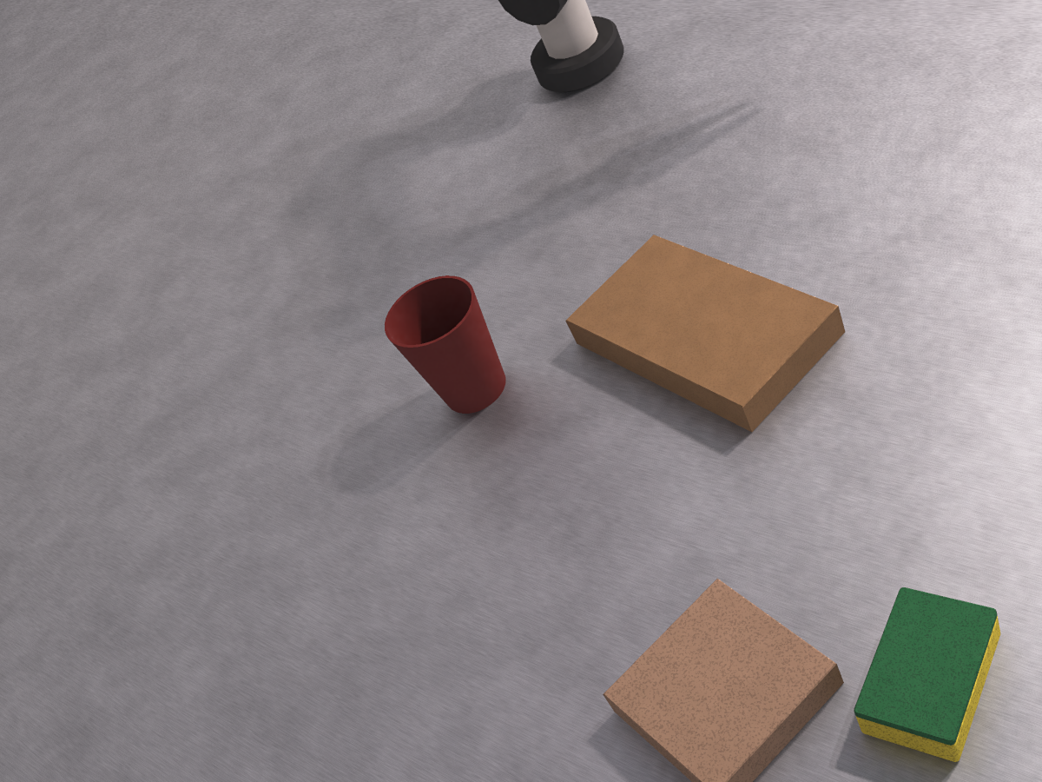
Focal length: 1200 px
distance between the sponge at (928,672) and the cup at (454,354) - 49.8 centimeters
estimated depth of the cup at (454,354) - 109.2 centimeters
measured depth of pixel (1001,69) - 120.2 centimeters
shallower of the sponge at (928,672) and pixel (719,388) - the sponge at (928,672)
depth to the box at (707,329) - 106.6 centimeters
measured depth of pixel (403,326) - 114.0 centimeters
